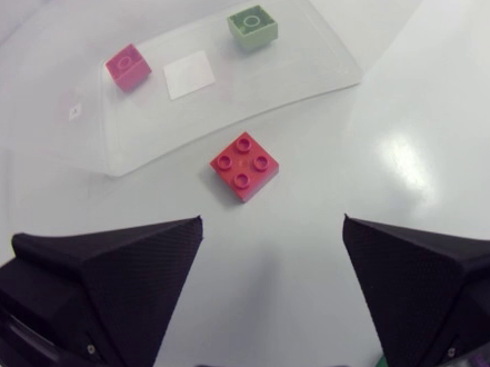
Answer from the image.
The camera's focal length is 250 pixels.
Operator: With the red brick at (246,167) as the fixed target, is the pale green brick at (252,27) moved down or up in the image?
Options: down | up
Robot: down
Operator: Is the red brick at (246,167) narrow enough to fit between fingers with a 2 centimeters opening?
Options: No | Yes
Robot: No
